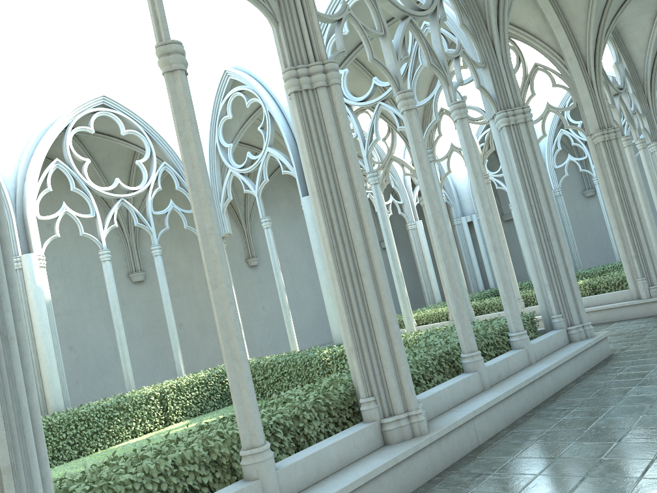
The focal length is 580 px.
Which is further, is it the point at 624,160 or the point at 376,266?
the point at 624,160

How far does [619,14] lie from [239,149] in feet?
39.0

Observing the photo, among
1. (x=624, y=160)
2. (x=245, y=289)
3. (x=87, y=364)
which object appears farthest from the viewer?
(x=245, y=289)

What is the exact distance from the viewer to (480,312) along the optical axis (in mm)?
16040

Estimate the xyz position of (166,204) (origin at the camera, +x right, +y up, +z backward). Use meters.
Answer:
(-5.38, 1.41, -19.16)

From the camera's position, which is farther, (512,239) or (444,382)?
(512,239)

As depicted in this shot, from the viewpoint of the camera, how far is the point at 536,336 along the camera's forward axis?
28.9ft

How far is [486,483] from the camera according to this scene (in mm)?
4752

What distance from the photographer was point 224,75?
1386 centimetres

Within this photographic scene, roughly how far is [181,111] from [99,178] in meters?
13.3

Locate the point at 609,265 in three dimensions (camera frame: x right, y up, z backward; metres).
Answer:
(9.71, -0.65, -19.99)

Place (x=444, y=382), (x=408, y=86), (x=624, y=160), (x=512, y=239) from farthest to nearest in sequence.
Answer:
(x=512, y=239) → (x=624, y=160) → (x=408, y=86) → (x=444, y=382)

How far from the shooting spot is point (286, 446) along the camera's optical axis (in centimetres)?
501

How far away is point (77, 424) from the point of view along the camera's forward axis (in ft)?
34.5

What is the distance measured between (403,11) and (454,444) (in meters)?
5.45

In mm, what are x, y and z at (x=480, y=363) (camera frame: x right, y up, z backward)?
(1774, -1364, -6728)

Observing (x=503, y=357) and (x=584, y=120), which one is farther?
(x=584, y=120)

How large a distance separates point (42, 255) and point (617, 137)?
487 inches

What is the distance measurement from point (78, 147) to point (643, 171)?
21171 mm

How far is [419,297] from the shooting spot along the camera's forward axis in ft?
92.1

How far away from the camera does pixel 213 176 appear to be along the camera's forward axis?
14503mm

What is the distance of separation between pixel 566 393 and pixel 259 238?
15.7 meters

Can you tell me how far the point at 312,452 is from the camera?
468cm
